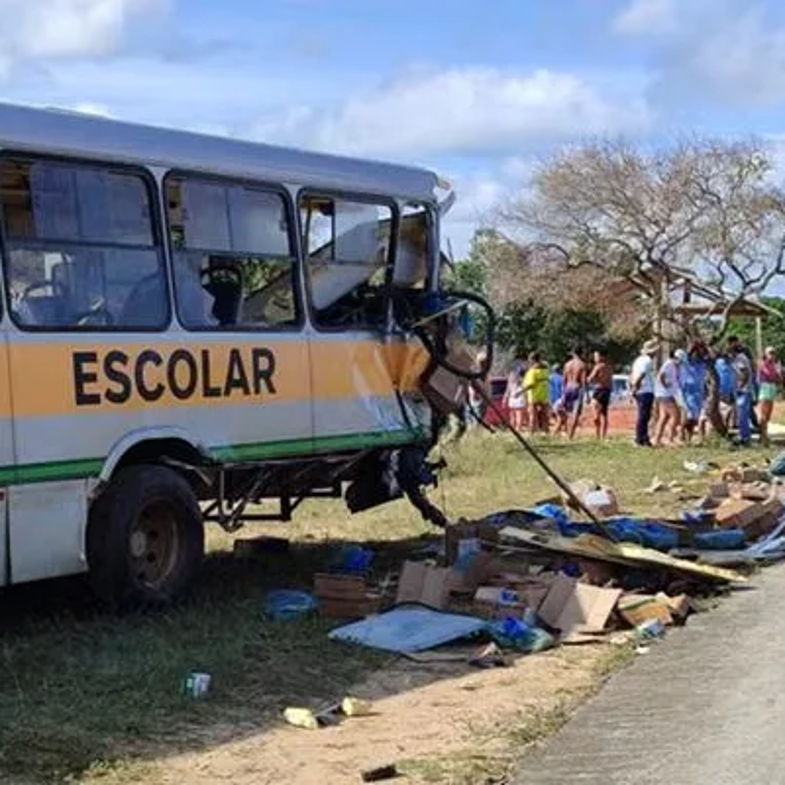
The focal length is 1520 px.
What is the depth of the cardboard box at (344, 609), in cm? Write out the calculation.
Edge pixels: (316, 609), (378, 609)
Physical size ≈ 38.2 cm
Apparent size = 378 - 316 = 62 px
Depth = focal length × physical size / apparent size = 1520 × 38.2 / 62 = 936.5 cm
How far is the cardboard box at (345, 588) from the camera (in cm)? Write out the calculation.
Edge pixels: (313, 582), (370, 586)
Physical size ≈ 35.4 cm
Apparent size = √((370 - 313)² + (586 - 582)²) = 57 px
Depth = focal length × physical size / apparent size = 1520 × 35.4 / 57 = 944.0 cm
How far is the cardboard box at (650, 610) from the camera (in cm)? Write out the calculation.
Edge pixels: (617, 610), (676, 607)
Physical size ≈ 36.5 cm
Apparent size = √((676 - 617)² + (610 - 607)²) = 59 px
Depth = focal length × physical size / apparent size = 1520 × 36.5 / 59 = 940.3 cm
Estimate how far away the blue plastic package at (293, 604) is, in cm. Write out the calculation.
Edge pixels: (264, 604), (315, 604)
Physical size ≈ 31.7 cm
Apparent size = 315 - 264 = 51 px
Depth = focal length × physical size / apparent size = 1520 × 31.7 / 51 = 944.8 cm
